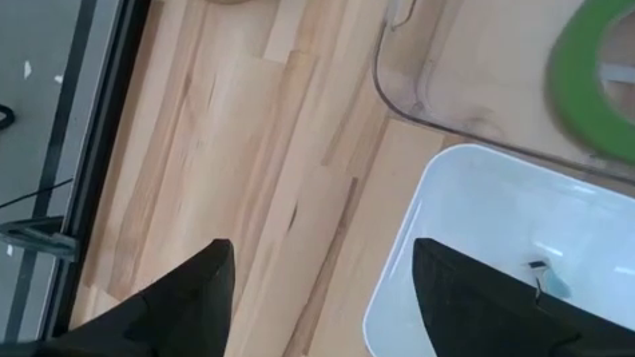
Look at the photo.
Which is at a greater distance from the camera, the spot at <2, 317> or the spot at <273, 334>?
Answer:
The spot at <2, 317>
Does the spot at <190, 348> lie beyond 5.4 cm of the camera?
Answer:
Yes
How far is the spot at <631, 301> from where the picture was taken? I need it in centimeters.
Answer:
28.6 cm
